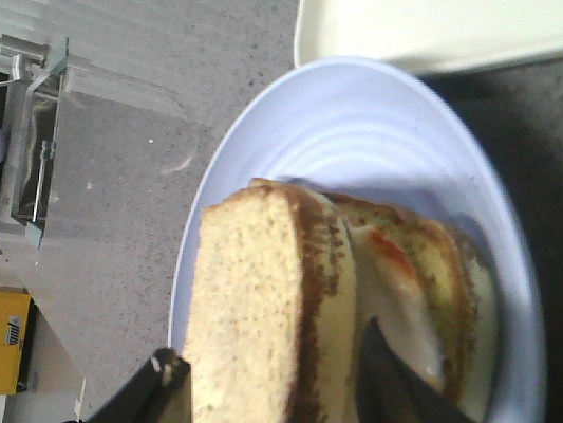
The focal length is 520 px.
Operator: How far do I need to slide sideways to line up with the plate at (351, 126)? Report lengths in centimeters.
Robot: 3.4 to the right
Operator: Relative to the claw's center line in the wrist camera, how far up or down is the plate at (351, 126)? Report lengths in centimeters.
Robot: 4.0 up
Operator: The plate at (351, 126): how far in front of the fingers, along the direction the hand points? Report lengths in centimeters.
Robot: 12.0
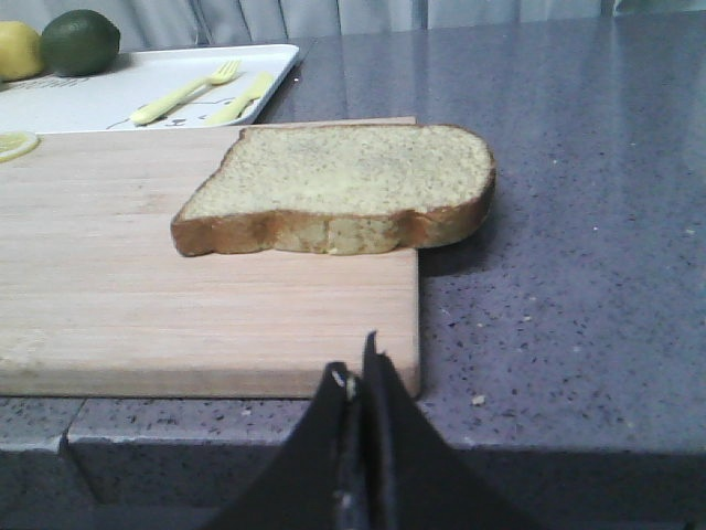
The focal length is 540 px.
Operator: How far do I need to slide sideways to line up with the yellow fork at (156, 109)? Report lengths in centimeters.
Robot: 16.8 to the left
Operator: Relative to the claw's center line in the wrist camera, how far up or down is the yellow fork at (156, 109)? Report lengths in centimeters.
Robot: 2.2 up
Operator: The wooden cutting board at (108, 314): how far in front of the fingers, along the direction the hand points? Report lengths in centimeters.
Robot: 9.4
